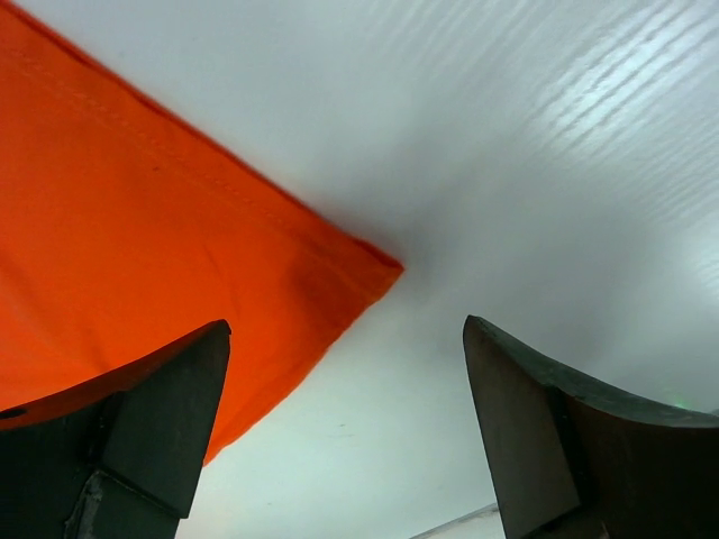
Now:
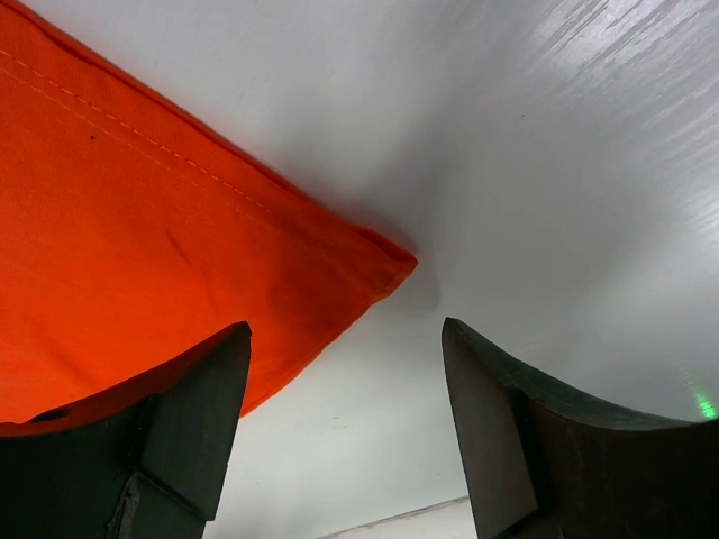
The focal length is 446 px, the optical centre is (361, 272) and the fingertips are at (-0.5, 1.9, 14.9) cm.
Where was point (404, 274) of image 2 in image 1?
[393, 278]
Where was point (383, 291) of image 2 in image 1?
[376, 293]
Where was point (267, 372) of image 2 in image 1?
[282, 371]
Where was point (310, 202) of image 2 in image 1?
[319, 218]
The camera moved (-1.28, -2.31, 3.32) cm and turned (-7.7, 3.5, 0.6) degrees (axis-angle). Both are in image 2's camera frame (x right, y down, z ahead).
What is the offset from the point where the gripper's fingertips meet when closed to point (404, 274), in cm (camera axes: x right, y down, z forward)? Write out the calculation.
In image 1: (393, 278)
Lens distortion: small
Without the rotation = (393, 278) rotated by (7.7, -3.5, -0.6) degrees = (366, 218)
Disparity in y = 218 − 274 = -56 px
Pixels from centre = 218 − 272 = -54 px
Depth = (focal length × move down − pixels from centre × move ahead) / disparity = (446 × (-2.31) − (-54) × 3.32) / (-56) = (-1030.26 − (-179.28)) / (-56) = -850.98 / (-56) = 15.2 cm
Right of the camera = (x − centre x) × depth / focal length = (404 − 361) × 15.2 / 446 = 1.5 cm
Down from the camera = (y − centre y) × depth / focal length = (274 − 272) × 15.2 / 446 = 0.1 cm
Offset = (right, down, depth) − fingertips = (1.5, 0.1, 15.2) − (-0.5, 1.9, 14.9) = (2.0, -1.8, 0.3) cm
Is that point where the fingertips would close? no
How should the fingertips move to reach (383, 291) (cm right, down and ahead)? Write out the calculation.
In image 1: (376, 293)
Lens distortion: small
Without the rotation = (376, 293) rotated by (7.7, -3.5, -0.6) degrees = (349, 233)
Disparity in y = 233 − 291 = -58 px
Pixels from centre = 233 − 272 = -39 px
Depth = (focal length × move down − pixels from centre × move ahead) / disparity = (446 × (-2.31) − (-39) × 3.32) / (-58) = (-1030.26 − (-129.48)) / (-58) = -900.78 / (-58) = 15.5 cm
Right of the camera = (x − centre x) × depth / focal length = (383 − 361) × 15.5 / 446 = 0.8 cm
Down from the camera = (y − centre y) × depth / focal length = (291 − 272) × 15.5 / 446 = 0.7 cm
Offset = (right, down, depth) − fingertips = (0.8, 0.7, 15.5) − (-0.5, 1.9, 14.9) = (1.3, -1.2, 0.6) cm
Is that point where the fingertips would close? maybe
